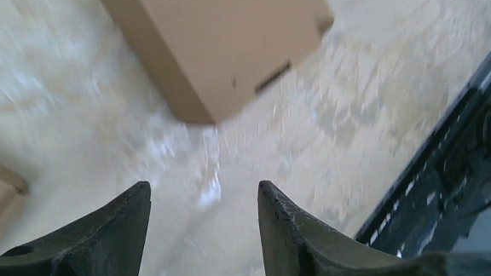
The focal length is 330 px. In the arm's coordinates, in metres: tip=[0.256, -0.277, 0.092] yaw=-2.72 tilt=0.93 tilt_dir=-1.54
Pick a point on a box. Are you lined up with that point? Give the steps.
Box: pixel (219, 7)
Where the gripper would land if lowered straight down: (154, 171)
Error right in the image: about 0.017 m
Error up in the image: about 0.091 m
Image right, in the arm's axes = (cos(yaw), sin(yaw)) = (cos(-2.72), sin(-2.72)) = (-0.912, -0.409)
Image up, in the arm's axes = (-sin(yaw), cos(yaw)) = (0.409, -0.912)
Move = error right * image right + error up * image up = 0.017 * (-0.912, -0.409) + 0.091 * (0.409, -0.912) = (0.022, -0.090) m
Target = tip + move = (0.256, -0.277) + (0.022, -0.090) = (0.278, -0.367) m
Length of the move = sqrt(0.022^2 + (-0.090)^2) = 0.093 m
Lined up (within 0.02 m)? 0.093 >= 0.02, so no
